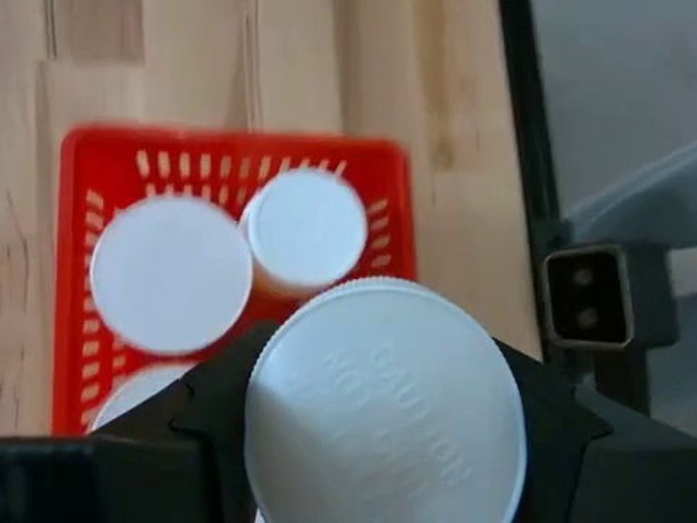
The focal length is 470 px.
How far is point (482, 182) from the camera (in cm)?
24.1
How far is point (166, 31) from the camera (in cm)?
21.2
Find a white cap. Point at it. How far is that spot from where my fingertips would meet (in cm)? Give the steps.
Where the fingertips would meet: pixel (370, 348), depth ~ 11.0 cm
White cap: pixel (386, 436), depth ~ 7.4 cm
Forward = object depth - fingertip depth = 7.4 - 11.0 = -3.6 cm
Right of the fingertips ~ -0.1 cm
Down from the fingertips ~ 0.8 cm
Straight-line distance = sqrt(forward**2 + right**2 + down**2) = sqrt((-3.6)**2 + (-0.1)**2 + 0.8**2) = 3.7 cm
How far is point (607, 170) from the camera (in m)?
0.278
